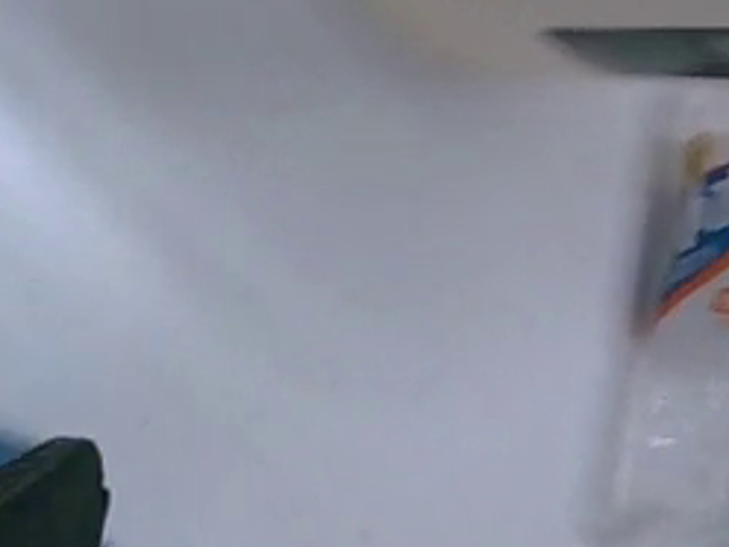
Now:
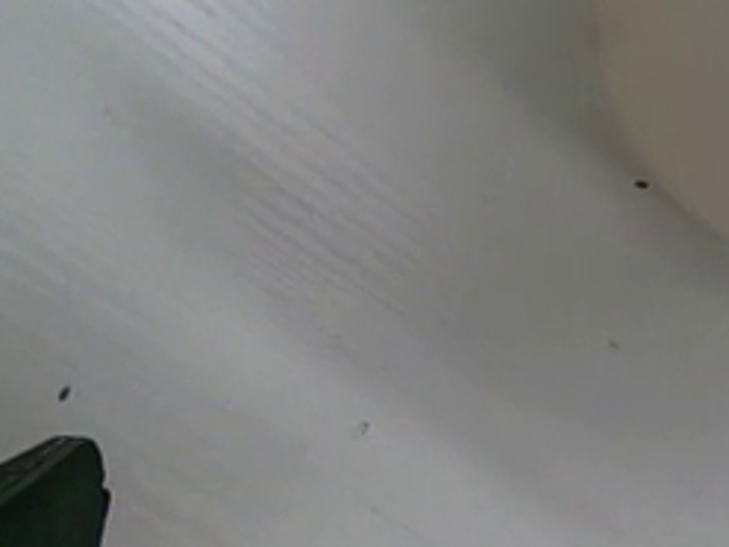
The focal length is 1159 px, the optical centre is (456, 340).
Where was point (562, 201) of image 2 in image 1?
out of view
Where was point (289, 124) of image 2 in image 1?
out of view
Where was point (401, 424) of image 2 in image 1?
[36, 145]
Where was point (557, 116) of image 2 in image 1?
out of view
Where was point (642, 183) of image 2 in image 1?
out of view
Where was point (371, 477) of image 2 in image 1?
out of view
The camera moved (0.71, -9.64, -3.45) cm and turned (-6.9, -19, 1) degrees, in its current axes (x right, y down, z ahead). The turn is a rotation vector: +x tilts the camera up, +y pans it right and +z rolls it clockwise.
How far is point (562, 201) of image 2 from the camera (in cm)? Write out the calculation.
In image 1: out of view, so can't triangulate
Depth by eye ≈ 30.5 cm
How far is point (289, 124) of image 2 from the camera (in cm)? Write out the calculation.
In image 1: out of view, so can't triangulate
Depth by eye ≈ 27.2 cm
